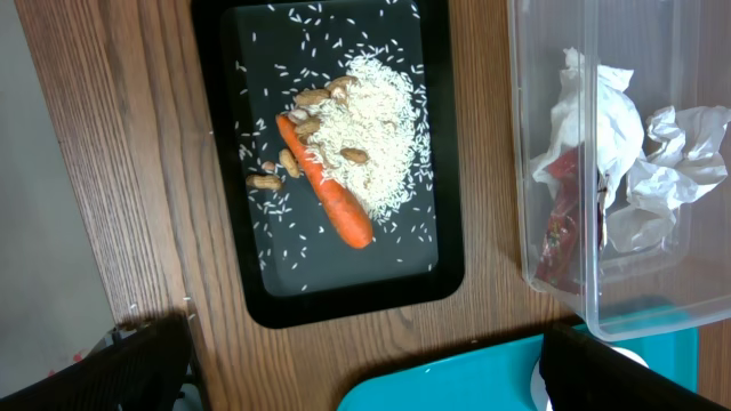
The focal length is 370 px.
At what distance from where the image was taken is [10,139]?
279 mm

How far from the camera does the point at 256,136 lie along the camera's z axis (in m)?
0.307

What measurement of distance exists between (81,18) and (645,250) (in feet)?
1.803

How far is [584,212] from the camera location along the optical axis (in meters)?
0.262

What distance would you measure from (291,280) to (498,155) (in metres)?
0.224

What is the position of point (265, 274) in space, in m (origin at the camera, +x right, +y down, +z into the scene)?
(-0.091, 0.061, 0.331)

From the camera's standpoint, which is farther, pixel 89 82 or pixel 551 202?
pixel 551 202

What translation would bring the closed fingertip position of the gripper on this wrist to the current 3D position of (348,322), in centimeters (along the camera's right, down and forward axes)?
(-1.7, 7.7, 25.9)

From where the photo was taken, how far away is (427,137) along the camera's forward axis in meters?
0.332

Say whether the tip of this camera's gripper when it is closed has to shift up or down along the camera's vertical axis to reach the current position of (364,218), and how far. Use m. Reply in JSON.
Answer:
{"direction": "up", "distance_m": 0.023}

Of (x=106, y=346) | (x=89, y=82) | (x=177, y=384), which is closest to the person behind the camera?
(x=177, y=384)

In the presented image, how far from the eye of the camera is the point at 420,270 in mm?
356

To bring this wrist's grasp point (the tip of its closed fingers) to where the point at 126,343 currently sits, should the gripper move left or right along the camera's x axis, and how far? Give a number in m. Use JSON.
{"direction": "left", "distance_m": 0.048}

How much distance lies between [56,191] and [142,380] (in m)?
0.296

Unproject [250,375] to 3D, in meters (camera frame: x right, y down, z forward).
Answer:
(-0.110, 0.159, 0.348)

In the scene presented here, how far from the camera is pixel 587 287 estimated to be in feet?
0.886

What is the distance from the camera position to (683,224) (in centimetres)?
38.0

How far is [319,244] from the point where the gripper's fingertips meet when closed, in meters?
0.241

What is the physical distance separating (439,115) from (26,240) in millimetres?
354

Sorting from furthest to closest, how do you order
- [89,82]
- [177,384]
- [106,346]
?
[106,346], [89,82], [177,384]

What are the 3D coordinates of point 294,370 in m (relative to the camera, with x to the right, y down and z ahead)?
(-0.070, 0.157, 0.355)

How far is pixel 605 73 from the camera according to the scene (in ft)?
1.057

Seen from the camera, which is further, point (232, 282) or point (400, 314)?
point (400, 314)

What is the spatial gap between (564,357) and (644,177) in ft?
1.072

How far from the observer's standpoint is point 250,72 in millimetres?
298

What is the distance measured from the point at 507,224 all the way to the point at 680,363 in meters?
0.280
